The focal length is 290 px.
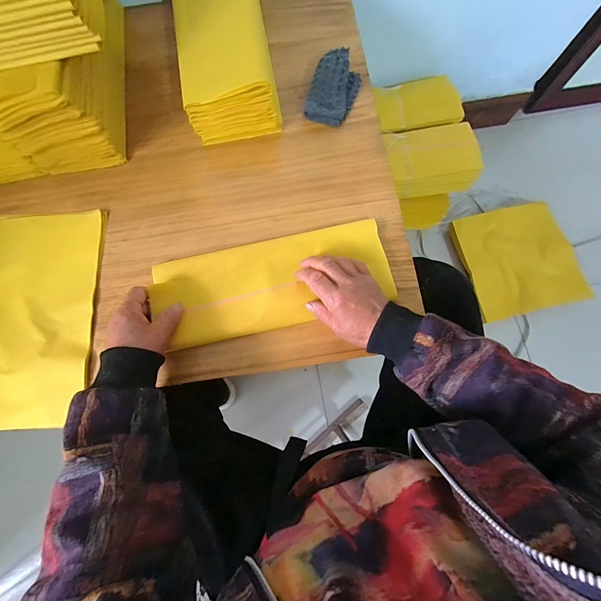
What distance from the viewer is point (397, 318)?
0.316 metres

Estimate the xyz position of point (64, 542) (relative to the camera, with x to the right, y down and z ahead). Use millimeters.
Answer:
(-184, 189, 224)

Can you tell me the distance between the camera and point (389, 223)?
16.08 inches

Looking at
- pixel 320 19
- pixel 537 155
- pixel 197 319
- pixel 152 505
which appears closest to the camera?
pixel 152 505

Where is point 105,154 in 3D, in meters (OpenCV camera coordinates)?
(-0.291, -0.218, 0.427)

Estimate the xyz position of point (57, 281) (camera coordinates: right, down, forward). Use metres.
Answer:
(-0.341, -0.027, 0.401)

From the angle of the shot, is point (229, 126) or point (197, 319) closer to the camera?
point (197, 319)

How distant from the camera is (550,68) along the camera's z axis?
2.537 feet

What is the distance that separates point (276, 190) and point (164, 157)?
0.188 m

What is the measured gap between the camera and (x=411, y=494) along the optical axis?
0.791 ft

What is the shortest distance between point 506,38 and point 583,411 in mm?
993

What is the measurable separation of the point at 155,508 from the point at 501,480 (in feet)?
0.946

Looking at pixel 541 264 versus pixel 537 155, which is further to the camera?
pixel 537 155

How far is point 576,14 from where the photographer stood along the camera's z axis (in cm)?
65.7

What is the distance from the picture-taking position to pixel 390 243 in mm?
405

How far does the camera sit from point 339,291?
1.079ft

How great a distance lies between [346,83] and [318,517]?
56.4 centimetres

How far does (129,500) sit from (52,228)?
1.256 feet

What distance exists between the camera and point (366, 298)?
1.078 feet

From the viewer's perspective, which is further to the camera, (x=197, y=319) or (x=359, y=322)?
(x=197, y=319)

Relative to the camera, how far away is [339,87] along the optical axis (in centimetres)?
43.7

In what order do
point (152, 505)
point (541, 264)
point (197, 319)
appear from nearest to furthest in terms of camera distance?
point (152, 505) < point (197, 319) < point (541, 264)

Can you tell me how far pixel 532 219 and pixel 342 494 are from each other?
0.903 m
